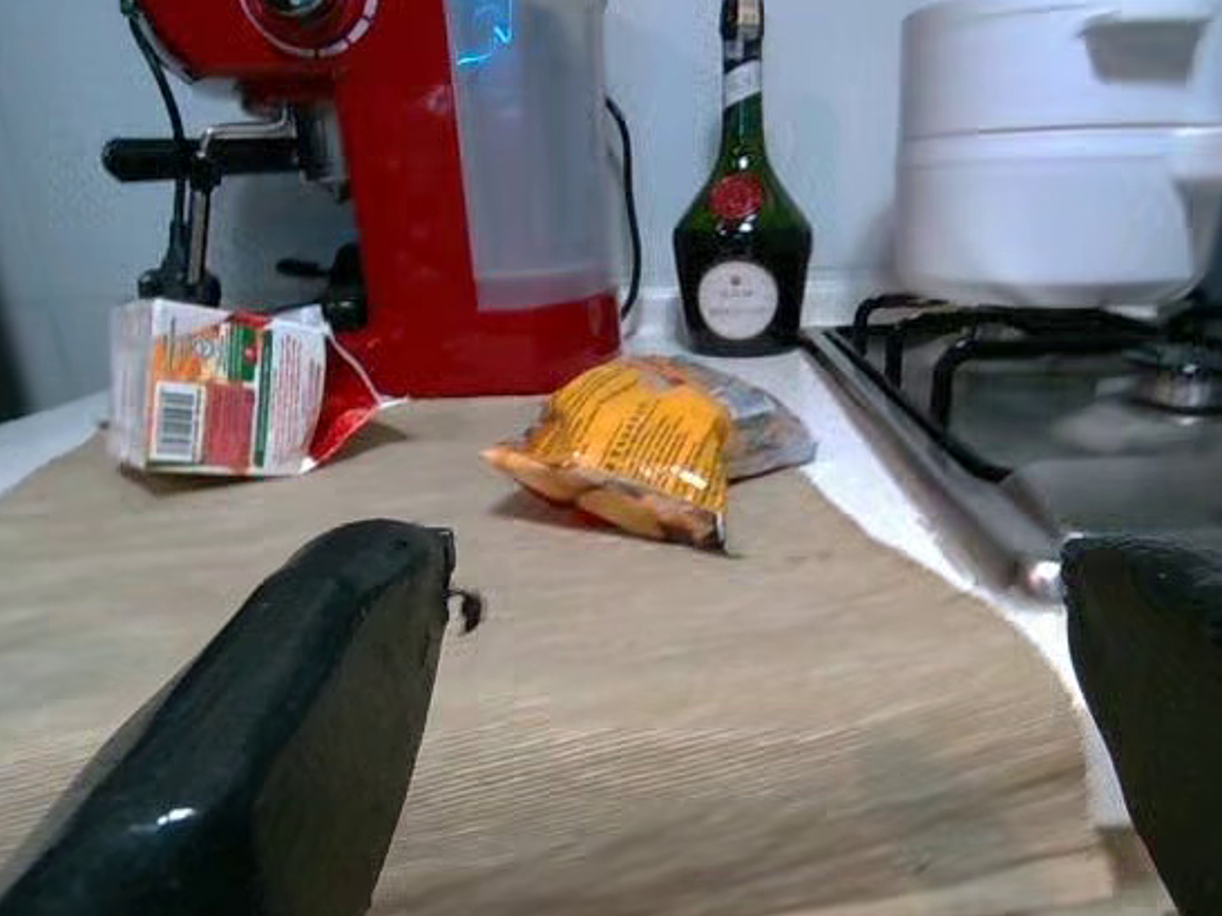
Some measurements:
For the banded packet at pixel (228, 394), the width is 0.068 meters.
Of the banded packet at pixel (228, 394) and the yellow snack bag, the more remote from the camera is the banded packet.
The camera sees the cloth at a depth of 0.204 meters.
